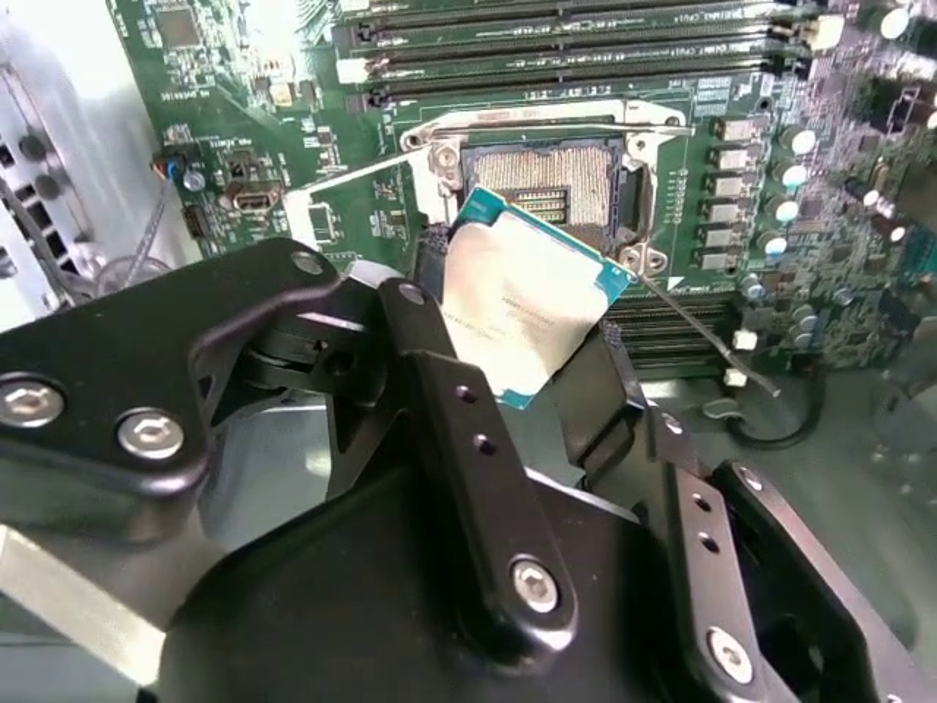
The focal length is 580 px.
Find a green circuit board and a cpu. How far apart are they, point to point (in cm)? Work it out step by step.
Green circuit board: pixel (221, 87), depth ≈ 20.5 cm
Cpu: pixel (520, 300), depth ≈ 14.9 cm
Offset across the image ≈ 12.9 cm
Depth offset = 20.5 − 14.9 = 5.6 cm
Total distance = √(offset across the image² + depth offset²) = √(12.9² + 5.6²) = 14.1 cm
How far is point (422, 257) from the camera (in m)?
0.137
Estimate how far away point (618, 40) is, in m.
0.191
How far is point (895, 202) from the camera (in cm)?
22.1
